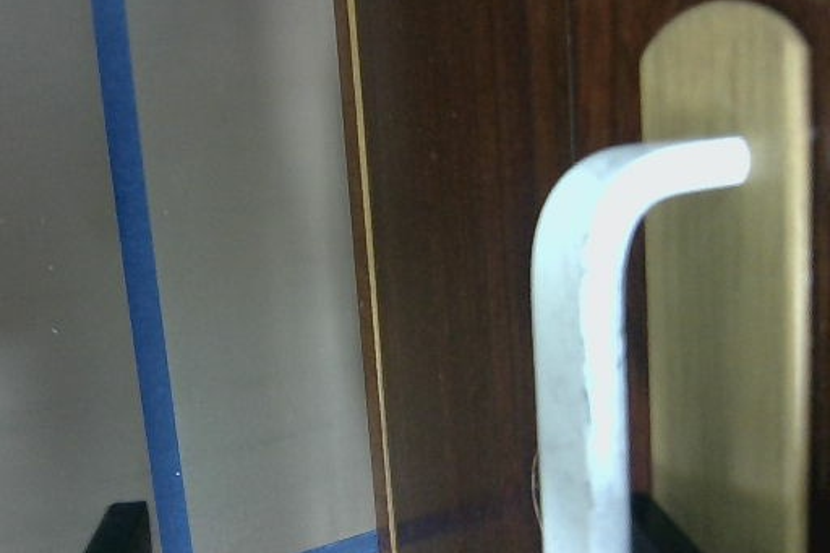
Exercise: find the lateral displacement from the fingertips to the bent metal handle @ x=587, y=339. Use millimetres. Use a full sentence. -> Compared with the fingertips, the bent metal handle @ x=587, y=339 sits off to the side by 28 mm to the right.
